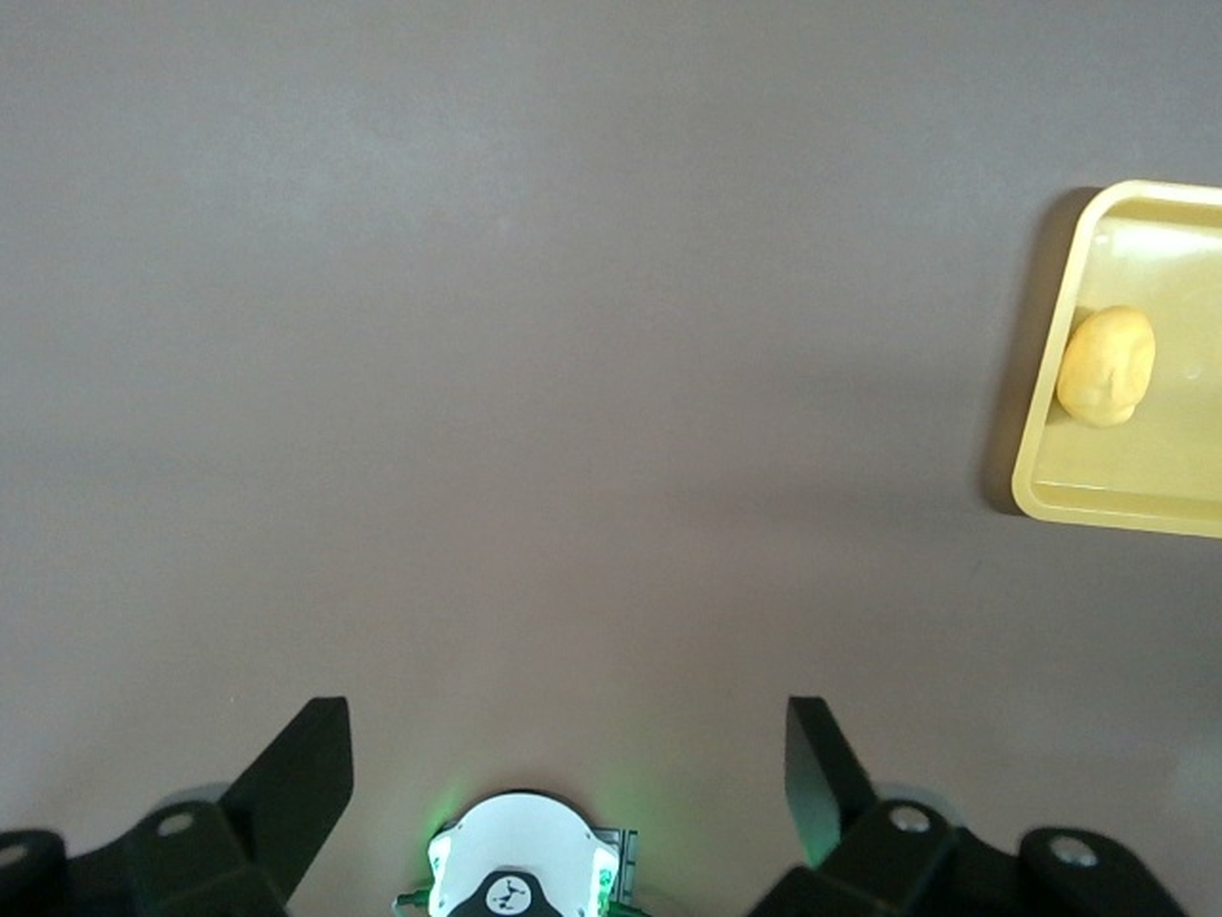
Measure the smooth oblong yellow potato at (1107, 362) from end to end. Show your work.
Physical size ≈ 9.1 cm
Edges: (1092, 425), (1121, 306)
Size in pixels = √((1121 - 1092)² + (425 - 306)²) = 122 px
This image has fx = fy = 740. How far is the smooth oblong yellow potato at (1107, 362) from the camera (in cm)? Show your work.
Distance = focal length · physical size / size in pixels = 740 · 9.1 / 122 = 55.2 cm
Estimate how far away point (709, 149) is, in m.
0.554
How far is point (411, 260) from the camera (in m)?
0.583
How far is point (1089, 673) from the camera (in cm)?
64.9
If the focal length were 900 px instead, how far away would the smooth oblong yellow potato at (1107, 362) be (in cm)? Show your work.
Distance = focal length · physical size / size in pixels = 900 · 9.1 / 122 = 67.1 cm
